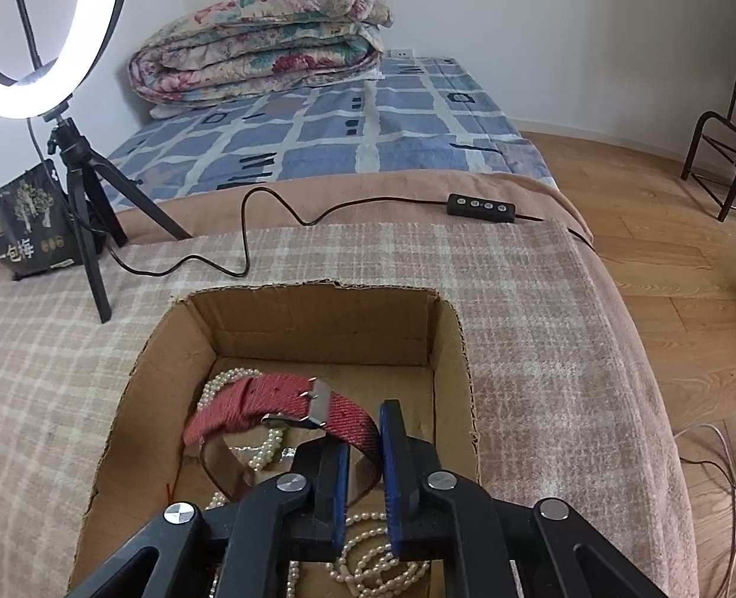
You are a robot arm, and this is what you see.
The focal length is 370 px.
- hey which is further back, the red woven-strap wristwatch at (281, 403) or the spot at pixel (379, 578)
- the spot at pixel (379, 578)
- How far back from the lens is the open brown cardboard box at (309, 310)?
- approximately 20 centimetres
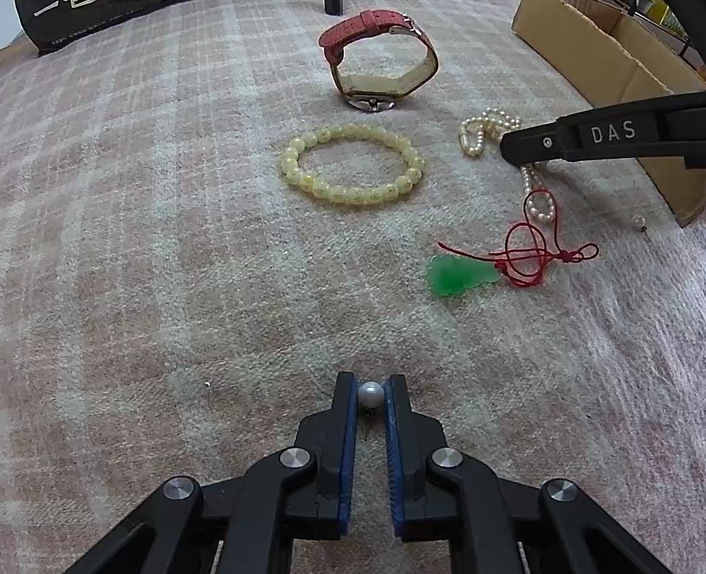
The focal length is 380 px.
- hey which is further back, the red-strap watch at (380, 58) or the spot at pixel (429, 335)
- the red-strap watch at (380, 58)
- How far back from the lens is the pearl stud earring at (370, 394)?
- approximately 11 centimetres
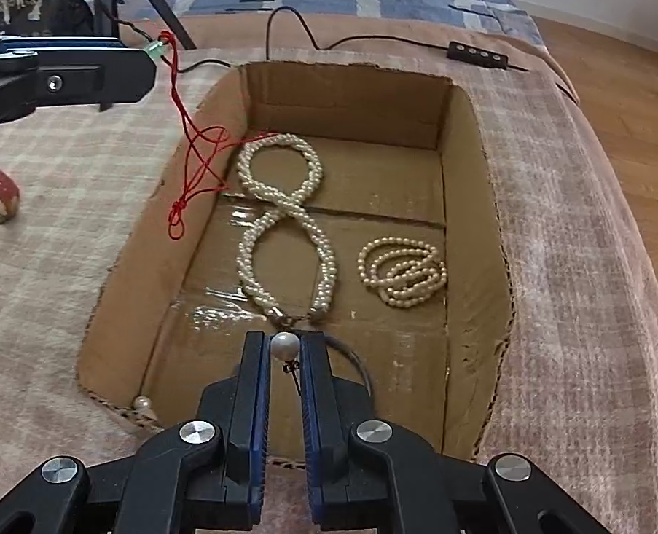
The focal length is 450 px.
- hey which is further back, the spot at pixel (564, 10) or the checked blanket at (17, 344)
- the spot at pixel (564, 10)
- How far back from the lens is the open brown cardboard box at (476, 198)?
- approximately 24 centimetres
